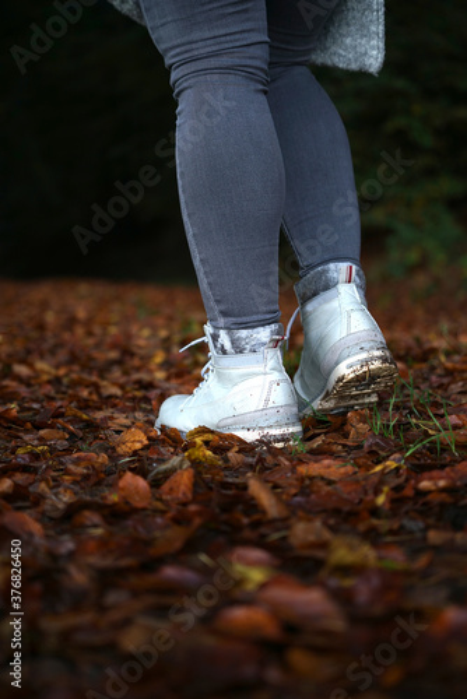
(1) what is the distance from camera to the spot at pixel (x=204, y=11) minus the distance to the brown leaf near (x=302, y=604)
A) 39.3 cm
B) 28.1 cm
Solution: B) 28.1 cm
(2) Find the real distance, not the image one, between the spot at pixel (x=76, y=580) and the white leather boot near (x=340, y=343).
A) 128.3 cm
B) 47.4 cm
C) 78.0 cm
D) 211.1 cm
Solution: B) 47.4 cm
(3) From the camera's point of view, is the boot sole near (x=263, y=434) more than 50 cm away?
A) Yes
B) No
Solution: A) Yes
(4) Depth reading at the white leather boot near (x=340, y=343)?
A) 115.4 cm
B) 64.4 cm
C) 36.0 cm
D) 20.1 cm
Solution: A) 115.4 cm
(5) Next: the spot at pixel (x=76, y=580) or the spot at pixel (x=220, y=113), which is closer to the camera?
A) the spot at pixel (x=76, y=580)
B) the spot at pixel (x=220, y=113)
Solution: A) the spot at pixel (x=76, y=580)
